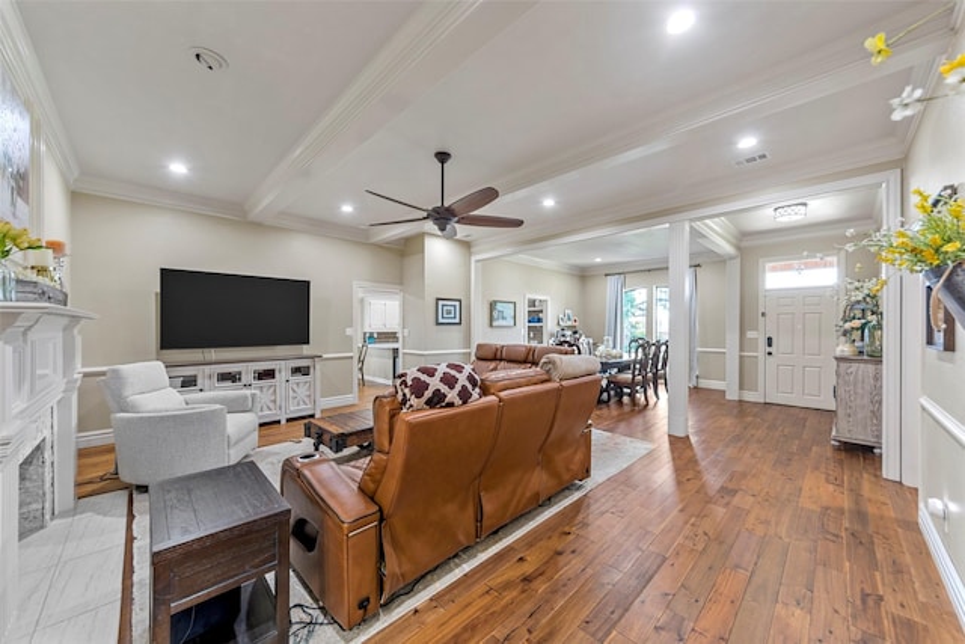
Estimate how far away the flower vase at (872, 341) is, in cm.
403.5
